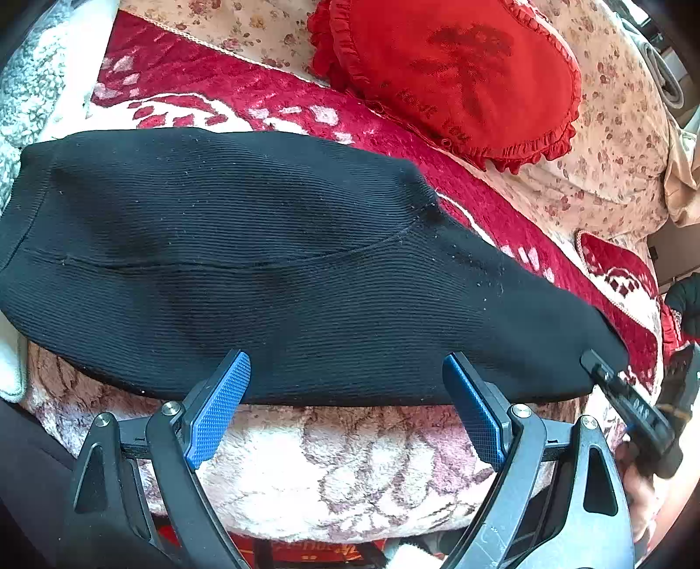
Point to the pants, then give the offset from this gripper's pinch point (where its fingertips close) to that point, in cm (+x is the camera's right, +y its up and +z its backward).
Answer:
(285, 272), offset (-2.9, 4.2, 0.4)

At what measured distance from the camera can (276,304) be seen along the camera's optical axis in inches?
4.82

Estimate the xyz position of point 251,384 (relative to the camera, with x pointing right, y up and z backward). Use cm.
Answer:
(-4.2, -4.4, -11.0)

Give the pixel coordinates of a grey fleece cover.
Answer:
(26, 88)

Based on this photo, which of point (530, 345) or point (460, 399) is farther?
point (530, 345)

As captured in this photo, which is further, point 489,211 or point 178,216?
point 489,211

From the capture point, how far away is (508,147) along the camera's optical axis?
0.983 ft

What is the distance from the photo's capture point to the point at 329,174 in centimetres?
14.4

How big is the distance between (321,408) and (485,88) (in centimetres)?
36.5

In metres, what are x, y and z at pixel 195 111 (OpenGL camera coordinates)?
(-0.127, 0.148, -0.166)

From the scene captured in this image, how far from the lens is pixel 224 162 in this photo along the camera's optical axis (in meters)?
0.12

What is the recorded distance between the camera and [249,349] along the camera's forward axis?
0.11 meters

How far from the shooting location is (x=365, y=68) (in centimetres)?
24.1

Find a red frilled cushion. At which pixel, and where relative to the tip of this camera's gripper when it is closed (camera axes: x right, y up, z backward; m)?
[451, 75], offset (0.121, 0.280, -0.093)

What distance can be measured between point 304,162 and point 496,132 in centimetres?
29.6

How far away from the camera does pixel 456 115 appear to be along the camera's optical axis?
268mm

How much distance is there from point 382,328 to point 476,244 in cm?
9.9

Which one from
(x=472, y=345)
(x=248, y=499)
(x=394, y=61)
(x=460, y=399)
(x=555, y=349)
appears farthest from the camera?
(x=394, y=61)

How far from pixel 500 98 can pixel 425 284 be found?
0.939 ft

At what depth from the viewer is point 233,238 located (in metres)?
0.12
